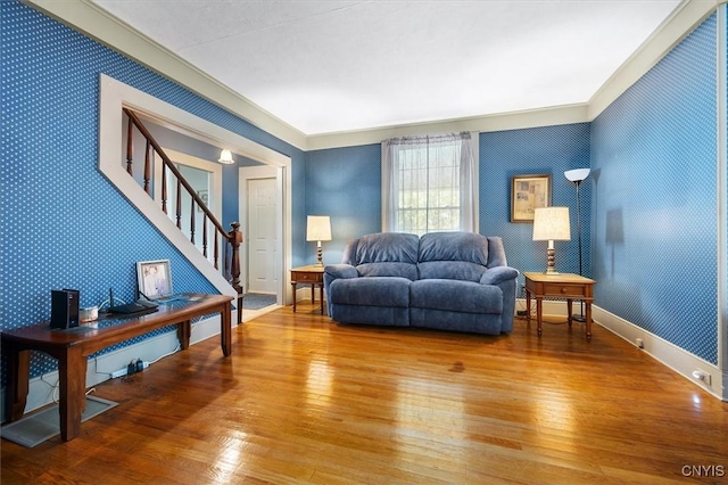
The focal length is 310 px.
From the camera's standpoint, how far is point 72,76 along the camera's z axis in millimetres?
1958

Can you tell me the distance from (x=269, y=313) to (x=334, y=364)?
1903mm

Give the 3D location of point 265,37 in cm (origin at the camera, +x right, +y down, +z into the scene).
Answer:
(-76, -158, 238)

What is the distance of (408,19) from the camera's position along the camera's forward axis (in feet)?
7.23

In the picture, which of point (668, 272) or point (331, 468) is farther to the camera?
point (668, 272)

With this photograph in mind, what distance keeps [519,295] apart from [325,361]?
2760 millimetres

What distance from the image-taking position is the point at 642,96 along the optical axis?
104 inches

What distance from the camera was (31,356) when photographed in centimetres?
177

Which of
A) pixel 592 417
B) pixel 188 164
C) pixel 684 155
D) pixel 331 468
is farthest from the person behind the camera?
pixel 188 164

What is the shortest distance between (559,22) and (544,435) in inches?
106

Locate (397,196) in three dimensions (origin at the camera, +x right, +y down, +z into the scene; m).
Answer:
(0.48, -0.66, 4.42)

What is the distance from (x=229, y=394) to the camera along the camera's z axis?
1938 millimetres

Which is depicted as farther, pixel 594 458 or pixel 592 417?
pixel 592 417

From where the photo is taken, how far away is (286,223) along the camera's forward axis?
14.5ft

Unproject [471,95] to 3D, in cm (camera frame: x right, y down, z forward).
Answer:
(119, -163, 342)

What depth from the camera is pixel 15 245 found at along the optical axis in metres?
1.70

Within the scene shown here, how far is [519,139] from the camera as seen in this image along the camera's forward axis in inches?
157

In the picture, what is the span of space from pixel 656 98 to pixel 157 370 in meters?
4.39

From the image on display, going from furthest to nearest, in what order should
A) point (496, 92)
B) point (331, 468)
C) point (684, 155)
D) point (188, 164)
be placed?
point (188, 164) → point (496, 92) → point (684, 155) → point (331, 468)

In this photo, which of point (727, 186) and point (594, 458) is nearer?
point (594, 458)

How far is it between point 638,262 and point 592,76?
6.05ft

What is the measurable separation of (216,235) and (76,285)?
140 centimetres

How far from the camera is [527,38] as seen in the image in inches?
95.1
